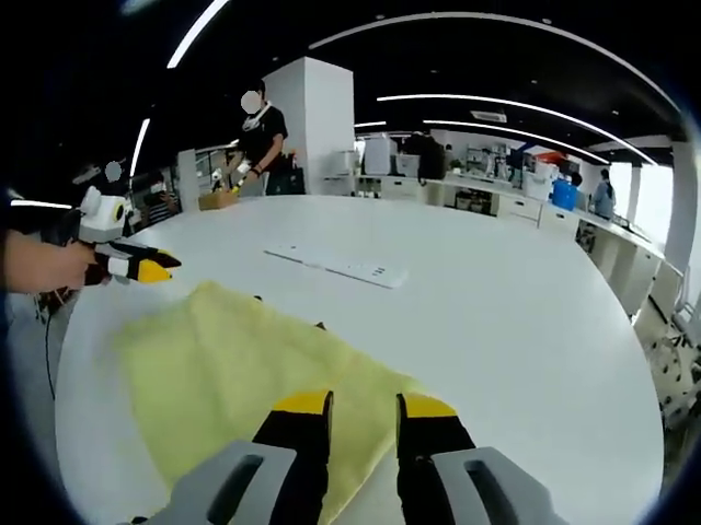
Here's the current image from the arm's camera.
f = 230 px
What distance is the spot at pixel (x=516, y=231) from the camera at?
Answer:
0.565 metres
Can you tell how far the spot at pixel (x=215, y=219) is from the camera?
Answer:
0.843 metres
Of the spot at pixel (x=382, y=399) and the spot at pixel (x=486, y=126), which one is farther from the camera?
Answer:
the spot at pixel (x=486, y=126)
Who's farther from the camera here, the spot at pixel (x=221, y=154) or the spot at pixel (x=349, y=334)?
Answer:
the spot at pixel (x=221, y=154)
If I'm looking through this camera, how far away is the spot at pixel (x=502, y=304)?
Answer:
0.271 metres
Checking: how far is the spot at pixel (x=486, y=126) from the spot at pixel (x=221, y=154)?
Answer:
6.977 metres
